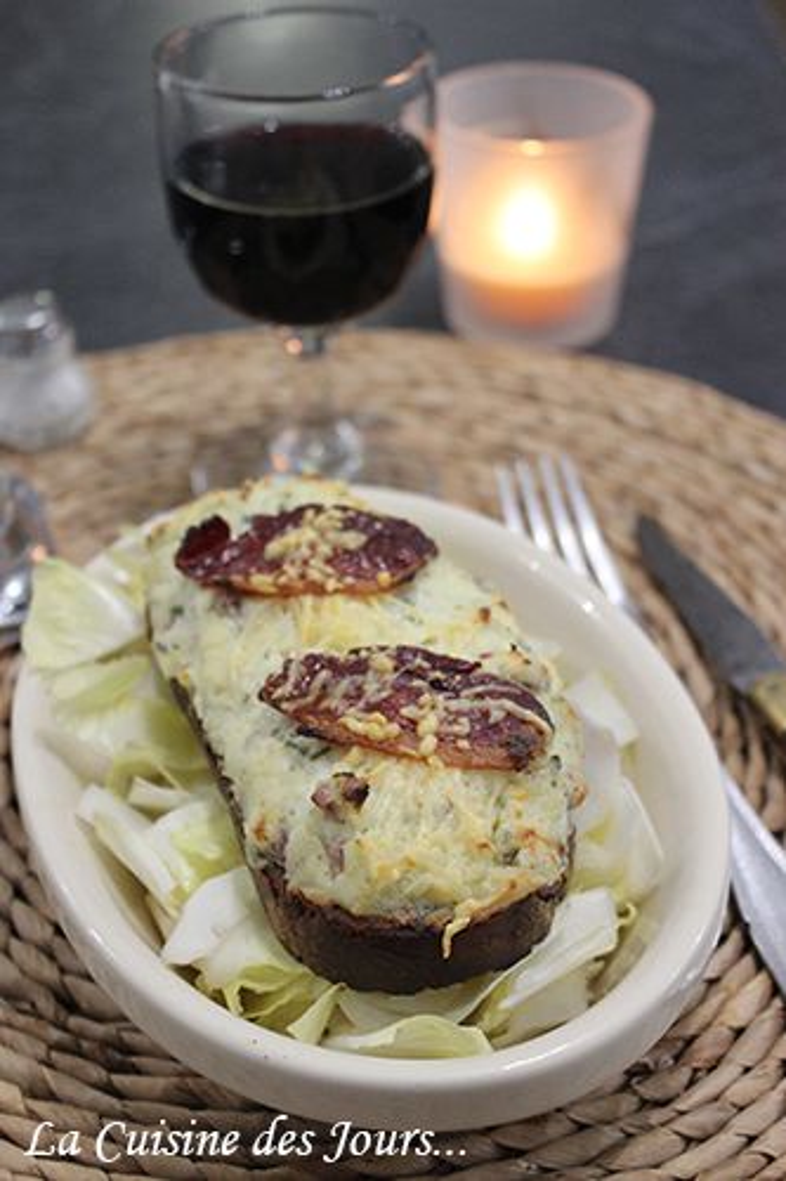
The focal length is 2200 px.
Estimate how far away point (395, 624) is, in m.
0.49
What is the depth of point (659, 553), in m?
0.61
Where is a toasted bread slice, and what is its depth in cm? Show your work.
Location: (371, 806)
Endpoints: (187, 509), (508, 962)
Span in the image = sqrt((508 - 187)**2 + (962 - 509)**2) = 555 px
True span ~ 11.3 cm
Depth = focal length * true span / span in the image = 2200 * 11.3 / 555 = 44.8 cm
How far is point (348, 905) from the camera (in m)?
0.44
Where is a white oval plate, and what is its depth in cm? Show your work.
Location: (466, 1078)
Endpoints: (112, 993), (721, 787)
Span in the image = sqrt((721 - 112)**2 + (993 - 787)**2) = 643 px
True span ~ 13.2 cm
Depth = focal length * true span / span in the image = 2200 * 13.2 / 643 = 45.2 cm
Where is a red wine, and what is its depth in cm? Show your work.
Location: (300, 218)
Endpoints: (175, 225), (428, 209)
Span in the image = sqrt((428 - 175)**2 + (225 - 209)**2) = 254 px
True span ~ 7.2 cm
Depth = focal length * true span / span in the image = 2200 * 7.2 / 254 = 62.4 cm
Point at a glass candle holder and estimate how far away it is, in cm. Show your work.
Location: (536, 199)
Endpoints: (525, 338), (551, 64)
Span in the image = sqrt((551 - 525)**2 + (338 - 64)**2) = 275 px
True span ~ 9.5 cm
Depth = focal length * true span / span in the image = 2200 * 9.5 / 275 = 76.0 cm
